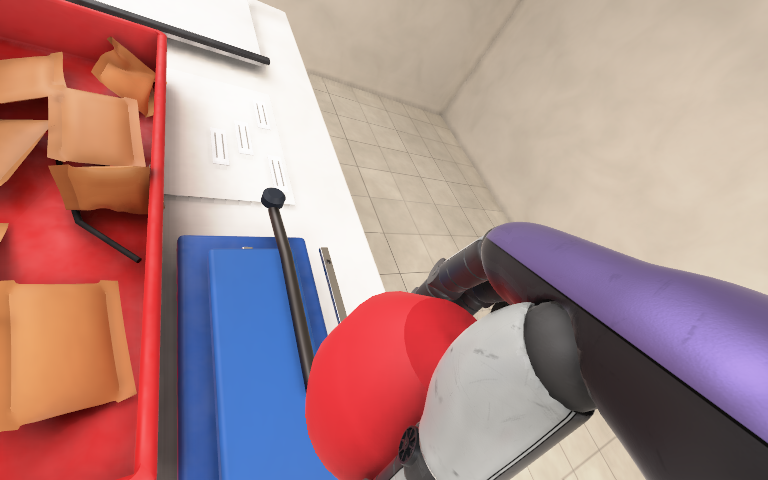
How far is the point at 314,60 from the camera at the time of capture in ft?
8.96

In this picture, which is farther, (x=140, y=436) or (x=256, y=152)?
(x=256, y=152)

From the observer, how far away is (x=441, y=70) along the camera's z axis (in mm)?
3213

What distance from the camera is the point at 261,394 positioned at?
421 millimetres

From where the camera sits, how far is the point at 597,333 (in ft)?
0.32

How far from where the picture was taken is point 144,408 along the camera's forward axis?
13.54 inches

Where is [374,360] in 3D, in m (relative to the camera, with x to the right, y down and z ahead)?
(-0.006, 0.073, 0.193)

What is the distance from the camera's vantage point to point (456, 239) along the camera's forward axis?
237.1cm

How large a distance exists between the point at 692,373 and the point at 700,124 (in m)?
2.67

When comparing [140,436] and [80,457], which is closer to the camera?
[140,436]

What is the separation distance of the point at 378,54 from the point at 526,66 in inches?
51.89

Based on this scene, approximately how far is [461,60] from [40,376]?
142.67 inches

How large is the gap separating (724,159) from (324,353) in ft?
8.51

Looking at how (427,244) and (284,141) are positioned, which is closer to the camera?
(284,141)

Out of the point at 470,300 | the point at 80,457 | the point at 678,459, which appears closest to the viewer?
the point at 678,459

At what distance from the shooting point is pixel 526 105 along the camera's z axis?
2.83 metres

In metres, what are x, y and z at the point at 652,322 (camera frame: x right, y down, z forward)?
(0.071, 0.022, 0.085)

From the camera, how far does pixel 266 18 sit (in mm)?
1344

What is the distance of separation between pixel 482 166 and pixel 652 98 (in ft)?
4.49

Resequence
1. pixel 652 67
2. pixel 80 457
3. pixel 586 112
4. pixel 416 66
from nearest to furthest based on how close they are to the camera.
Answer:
pixel 80 457 → pixel 652 67 → pixel 586 112 → pixel 416 66

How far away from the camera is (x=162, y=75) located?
658 millimetres

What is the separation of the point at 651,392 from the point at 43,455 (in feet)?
1.89

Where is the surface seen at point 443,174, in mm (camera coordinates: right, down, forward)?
(536, -590, 2883)
